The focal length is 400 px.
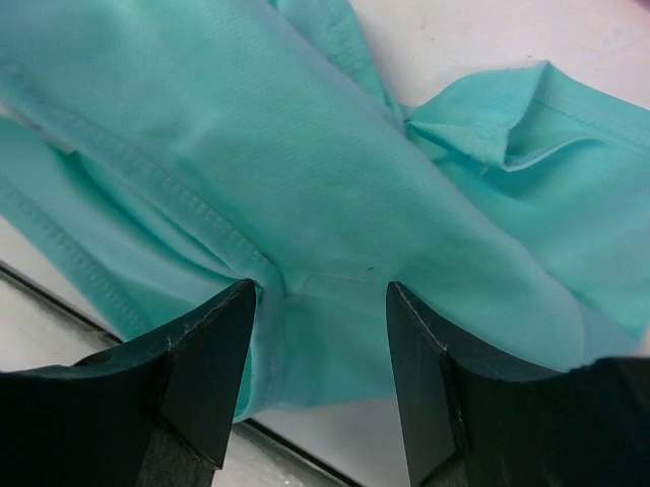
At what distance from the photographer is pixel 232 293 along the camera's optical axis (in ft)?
0.41

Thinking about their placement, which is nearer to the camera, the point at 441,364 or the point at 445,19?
the point at 441,364

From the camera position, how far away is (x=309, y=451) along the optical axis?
218mm

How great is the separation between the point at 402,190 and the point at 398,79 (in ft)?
0.40

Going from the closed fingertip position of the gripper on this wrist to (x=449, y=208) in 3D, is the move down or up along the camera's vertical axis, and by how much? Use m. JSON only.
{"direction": "up", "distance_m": 0.029}

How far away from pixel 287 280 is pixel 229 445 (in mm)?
132

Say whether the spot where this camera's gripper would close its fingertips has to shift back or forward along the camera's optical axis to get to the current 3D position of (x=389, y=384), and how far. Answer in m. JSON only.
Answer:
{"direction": "forward", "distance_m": 0.032}

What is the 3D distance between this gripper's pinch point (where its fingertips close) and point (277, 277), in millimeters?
17

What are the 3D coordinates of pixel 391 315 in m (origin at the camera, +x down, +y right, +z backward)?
(0.026, 0.020, -0.137)

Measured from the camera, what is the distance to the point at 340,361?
177 mm

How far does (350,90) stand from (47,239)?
122 mm

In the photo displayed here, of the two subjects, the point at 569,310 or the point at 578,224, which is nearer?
the point at 569,310

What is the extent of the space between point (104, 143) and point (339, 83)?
0.264ft

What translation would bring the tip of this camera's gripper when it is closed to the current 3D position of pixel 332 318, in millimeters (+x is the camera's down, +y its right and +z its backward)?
(13, 5, -17)

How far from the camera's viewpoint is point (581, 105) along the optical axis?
0.19 metres

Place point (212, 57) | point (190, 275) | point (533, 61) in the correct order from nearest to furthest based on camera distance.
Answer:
point (212, 57), point (190, 275), point (533, 61)

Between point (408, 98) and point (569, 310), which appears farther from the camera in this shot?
point (408, 98)

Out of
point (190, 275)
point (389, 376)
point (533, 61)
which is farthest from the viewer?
point (533, 61)

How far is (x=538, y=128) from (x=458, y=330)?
0.14 metres

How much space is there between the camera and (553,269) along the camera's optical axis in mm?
190

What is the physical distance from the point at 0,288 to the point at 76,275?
216 mm

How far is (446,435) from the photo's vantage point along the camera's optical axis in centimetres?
7.0

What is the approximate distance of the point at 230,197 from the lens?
137 mm

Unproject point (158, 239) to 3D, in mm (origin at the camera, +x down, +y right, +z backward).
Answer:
(0, -68, -154)

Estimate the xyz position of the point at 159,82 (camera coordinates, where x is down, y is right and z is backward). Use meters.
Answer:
(-0.051, -0.057, -0.129)

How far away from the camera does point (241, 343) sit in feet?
0.42

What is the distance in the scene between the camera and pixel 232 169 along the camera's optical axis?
132 mm
